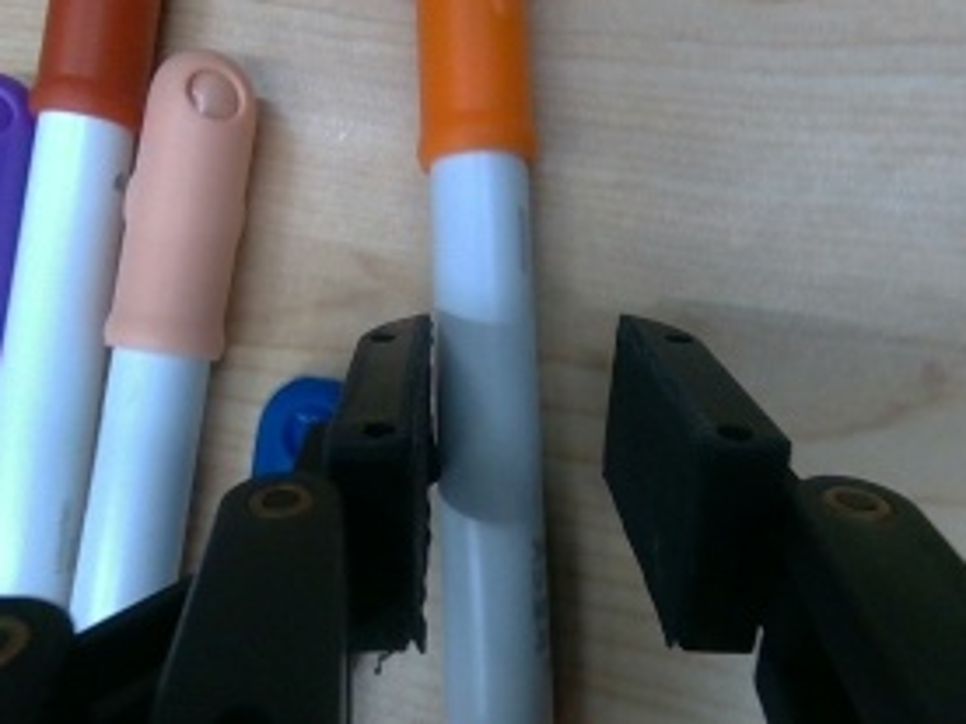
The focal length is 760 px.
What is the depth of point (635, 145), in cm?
11.7
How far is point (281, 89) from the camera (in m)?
0.13
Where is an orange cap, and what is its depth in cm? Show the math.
Pixel: (456, 1)
Opposite edges: (422, 48), (527, 46)
Apparent size = sqrt((527 - 422)**2 + (48 - 46)**2) = 105 px
Actual size ~ 1.5 cm
Distance from the camera = focal length * actual size / apparent size = 760 * 1.5 / 105 = 10.9 cm
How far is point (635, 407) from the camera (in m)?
0.09
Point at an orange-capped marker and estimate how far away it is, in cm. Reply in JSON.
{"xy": [477, 152], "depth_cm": 10.9}
